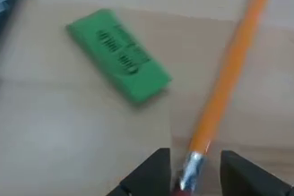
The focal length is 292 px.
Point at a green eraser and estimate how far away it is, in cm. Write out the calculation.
Position in the image: (119, 54)
Edges: (85, 17), (154, 95)
Span in pixels = √((154 - 85)² + (95 - 17)²) = 104 px
Real span ≈ 4.2 cm
Distance from the camera = focal length × real span / span in pixels = 292 × 4.2 / 104 = 11.8 cm
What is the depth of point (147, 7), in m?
0.132
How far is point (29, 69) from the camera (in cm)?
10.7
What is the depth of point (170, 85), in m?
0.118
